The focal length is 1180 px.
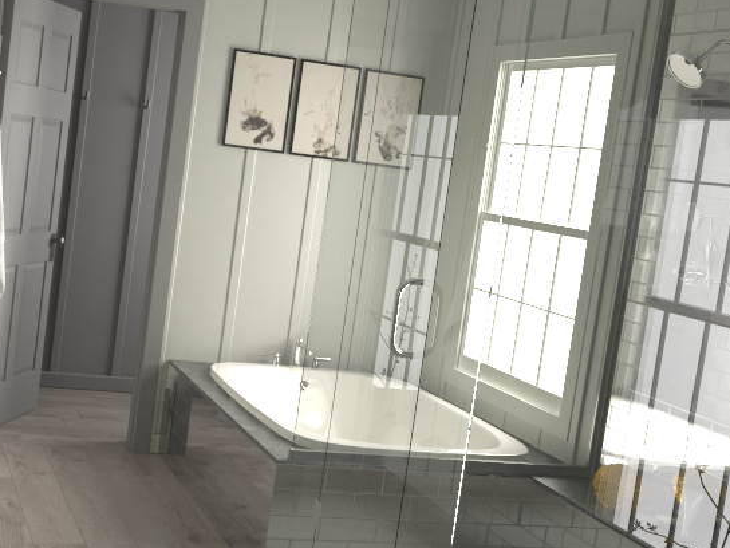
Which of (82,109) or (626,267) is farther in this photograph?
(82,109)

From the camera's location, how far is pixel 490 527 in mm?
3047

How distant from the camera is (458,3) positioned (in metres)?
3.27

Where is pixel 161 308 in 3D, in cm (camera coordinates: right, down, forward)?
(-97, 17, 557)

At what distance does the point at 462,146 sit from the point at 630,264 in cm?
52

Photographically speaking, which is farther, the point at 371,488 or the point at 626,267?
the point at 371,488

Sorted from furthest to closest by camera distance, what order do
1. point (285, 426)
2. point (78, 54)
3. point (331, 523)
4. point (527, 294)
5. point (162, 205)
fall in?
point (78, 54), point (162, 205), point (285, 426), point (331, 523), point (527, 294)

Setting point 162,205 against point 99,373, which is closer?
point 162,205

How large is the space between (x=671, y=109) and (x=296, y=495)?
1.81 meters

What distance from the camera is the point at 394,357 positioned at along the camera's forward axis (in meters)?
3.43

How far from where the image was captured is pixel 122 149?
672cm

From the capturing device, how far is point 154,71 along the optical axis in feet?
22.0

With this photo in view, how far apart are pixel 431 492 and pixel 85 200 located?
408cm

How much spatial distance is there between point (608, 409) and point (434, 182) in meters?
0.75

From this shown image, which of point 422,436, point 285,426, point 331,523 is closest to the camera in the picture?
point 422,436

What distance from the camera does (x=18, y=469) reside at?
504 cm

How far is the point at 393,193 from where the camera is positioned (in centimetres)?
354

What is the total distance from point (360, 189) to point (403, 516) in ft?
3.48

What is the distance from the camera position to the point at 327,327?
3.93 meters

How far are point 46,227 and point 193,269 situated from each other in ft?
2.94

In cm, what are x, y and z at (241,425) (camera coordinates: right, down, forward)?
(-47, 58, 452)

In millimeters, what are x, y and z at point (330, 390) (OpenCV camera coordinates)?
(-115, 378, 3853)

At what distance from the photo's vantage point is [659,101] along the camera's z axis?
306 centimetres
